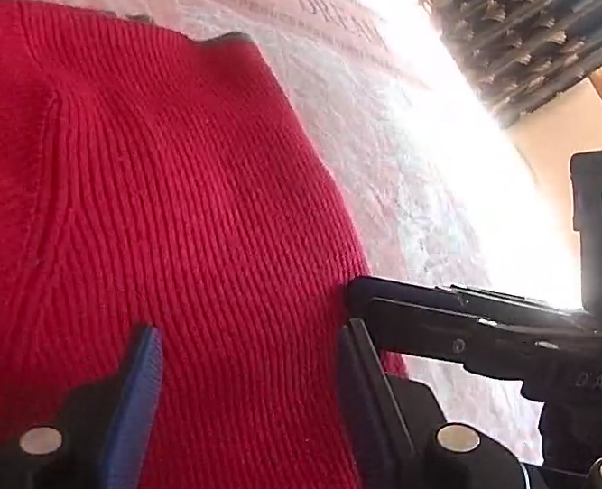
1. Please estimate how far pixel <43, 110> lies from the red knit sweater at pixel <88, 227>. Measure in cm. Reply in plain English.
In the real scene, pixel <43, 110> and the red knit sweater at pixel <88, 227> are separated by 4.7 centimeters, point to point.
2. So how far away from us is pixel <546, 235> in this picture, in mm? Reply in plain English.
In this image, the depth of pixel <546, 235> is roughly 962 millimeters.
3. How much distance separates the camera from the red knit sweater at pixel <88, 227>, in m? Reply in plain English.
The red knit sweater at pixel <88, 227> lies at roughly 0.155 meters from the camera.
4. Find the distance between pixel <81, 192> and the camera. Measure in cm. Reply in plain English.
Pixel <81, 192> appears at a camera distance of 15.8 centimeters.
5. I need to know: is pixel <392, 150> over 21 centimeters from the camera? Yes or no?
Yes
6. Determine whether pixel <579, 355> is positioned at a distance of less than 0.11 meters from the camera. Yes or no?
No
